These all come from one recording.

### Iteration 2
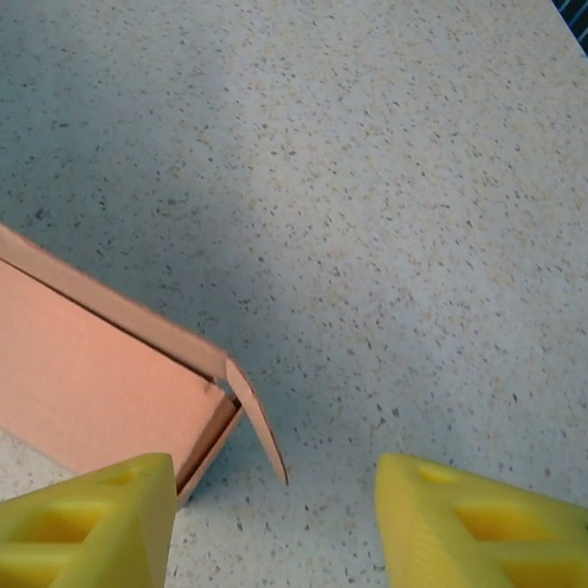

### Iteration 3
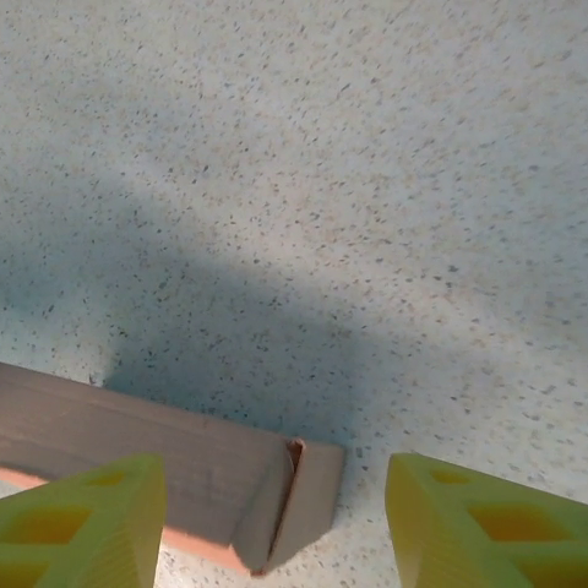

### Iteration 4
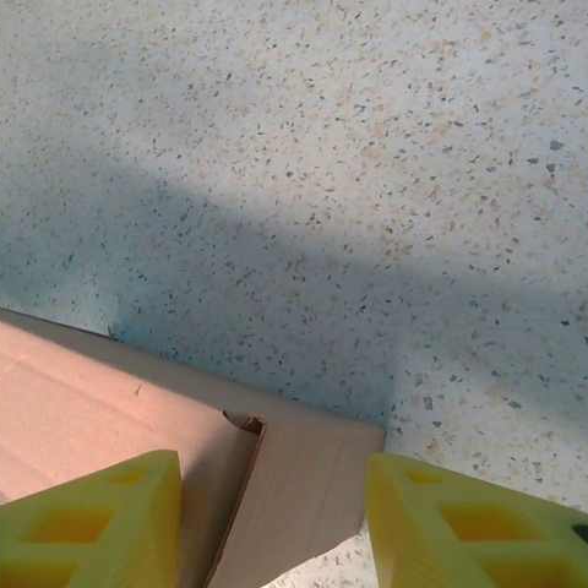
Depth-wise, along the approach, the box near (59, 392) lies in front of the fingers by 27 mm.
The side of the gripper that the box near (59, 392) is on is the left.
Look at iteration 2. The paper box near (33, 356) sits 80 mm from the gripper's fingertips.
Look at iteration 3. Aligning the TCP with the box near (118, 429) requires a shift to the left.
